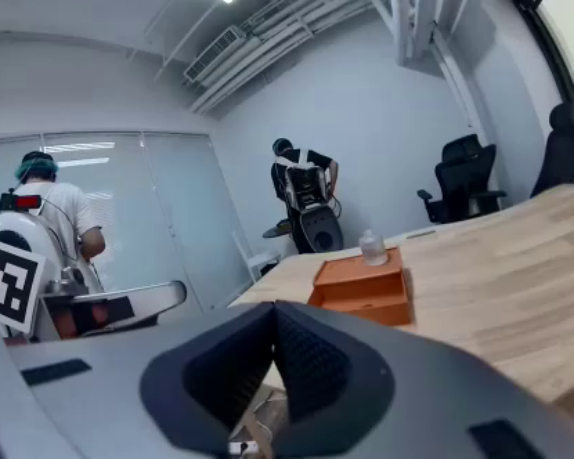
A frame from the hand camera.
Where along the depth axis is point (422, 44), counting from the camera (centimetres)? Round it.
131cm
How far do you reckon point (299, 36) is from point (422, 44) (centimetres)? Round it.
131cm
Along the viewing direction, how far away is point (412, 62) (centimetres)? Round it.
162cm
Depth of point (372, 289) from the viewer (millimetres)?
528mm
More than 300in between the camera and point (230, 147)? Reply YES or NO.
NO
